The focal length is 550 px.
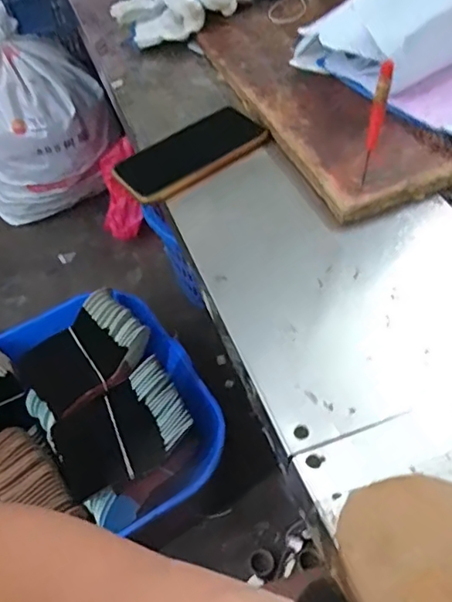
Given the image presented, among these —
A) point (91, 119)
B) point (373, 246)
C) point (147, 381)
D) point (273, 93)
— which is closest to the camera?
point (373, 246)

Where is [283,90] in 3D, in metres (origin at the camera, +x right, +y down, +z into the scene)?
(0.063, -0.234, 0.615)

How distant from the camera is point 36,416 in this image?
1.09 meters

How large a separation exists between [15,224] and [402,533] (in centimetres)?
153.6

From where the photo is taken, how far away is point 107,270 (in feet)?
4.77

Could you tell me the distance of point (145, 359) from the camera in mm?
992

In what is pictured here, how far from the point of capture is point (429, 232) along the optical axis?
49.1cm

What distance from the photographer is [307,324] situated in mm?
441

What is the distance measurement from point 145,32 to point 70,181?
847 mm

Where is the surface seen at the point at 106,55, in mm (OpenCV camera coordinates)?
(-167, -342, 770)

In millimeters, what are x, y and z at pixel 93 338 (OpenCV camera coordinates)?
(-256, 73, 1053)

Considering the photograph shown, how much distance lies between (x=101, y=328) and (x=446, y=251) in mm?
728

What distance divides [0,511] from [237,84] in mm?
531

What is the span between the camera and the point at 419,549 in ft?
1.05

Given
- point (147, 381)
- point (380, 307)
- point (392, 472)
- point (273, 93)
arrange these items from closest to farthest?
point (392, 472), point (380, 307), point (273, 93), point (147, 381)

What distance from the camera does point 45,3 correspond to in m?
1.52

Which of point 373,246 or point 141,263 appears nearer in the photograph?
point 373,246

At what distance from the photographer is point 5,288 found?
1.52 metres

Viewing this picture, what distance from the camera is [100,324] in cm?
106.6

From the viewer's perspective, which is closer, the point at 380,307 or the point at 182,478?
the point at 380,307

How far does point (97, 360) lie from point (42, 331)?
0.20m

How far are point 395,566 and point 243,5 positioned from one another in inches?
27.58

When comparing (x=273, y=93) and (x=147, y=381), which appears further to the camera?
(x=147, y=381)
